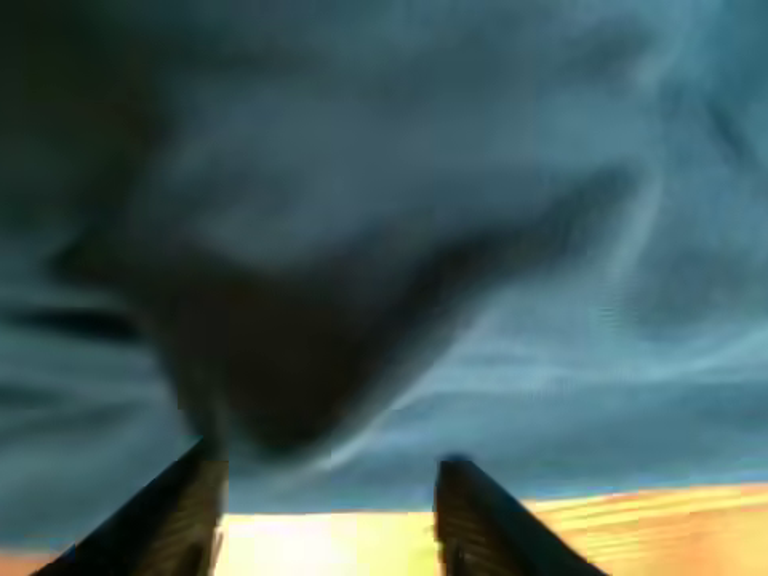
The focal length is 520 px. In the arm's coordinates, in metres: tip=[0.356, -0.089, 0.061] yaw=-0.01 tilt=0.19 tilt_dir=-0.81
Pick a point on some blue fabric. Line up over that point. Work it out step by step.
Blue fabric: pixel (8, 400)
Spot straight below the gripper: (303, 296)
Error right in the picture ≈ -0.088 m
Error up in the picture ≈ -0.033 m
Picture right, in the arm's axes = (cos(yaw), sin(yaw)) = (cos(-0.01), sin(-0.01)) = (1.000, -0.010)
Picture up, in the arm's axes = (-sin(yaw), cos(yaw)) = (0.010, 1.000)
Move = error right · picture right + error up · picture up = -0.088 · (1.000, -0.010) + (-0.033) · (0.010, 1.000) = (-0.088, -0.032) m
Target = tip + move = (0.356, -0.089) + (-0.088, -0.032) = (0.268, -0.121) m
Length of the move = √((-0.088)² + (-0.032)²) = 0.094 m
Lined up to begin with (within 0.02 m)? 0.094 ≥ 0.02, so no
